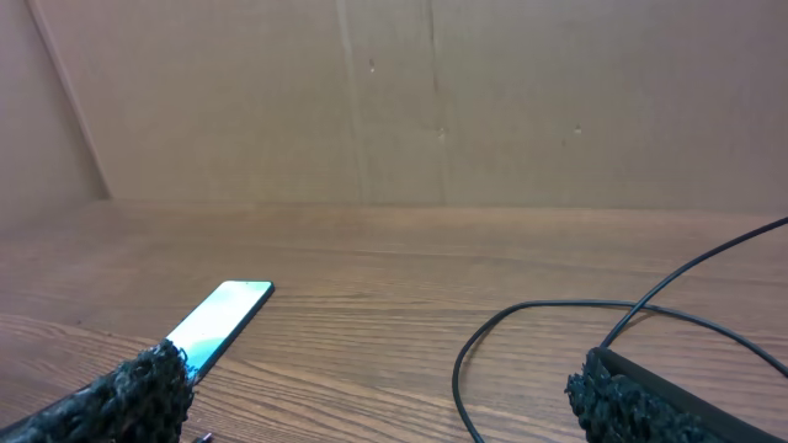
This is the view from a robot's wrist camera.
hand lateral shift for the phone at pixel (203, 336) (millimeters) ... left: 194
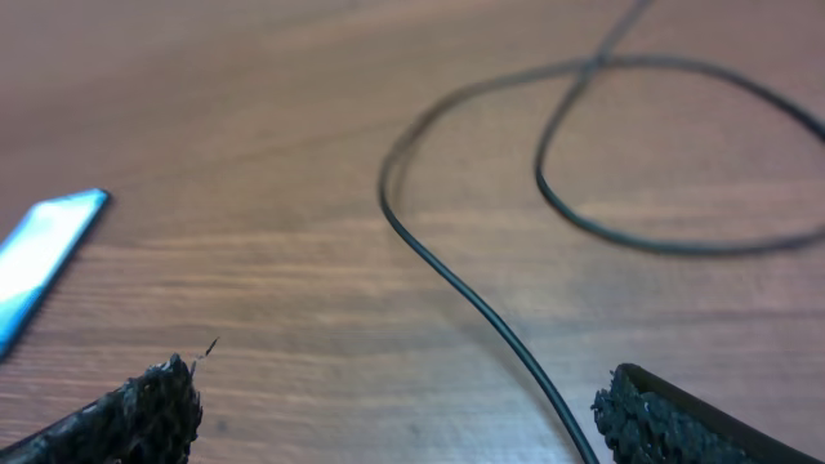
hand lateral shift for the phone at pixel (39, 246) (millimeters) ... left: 293
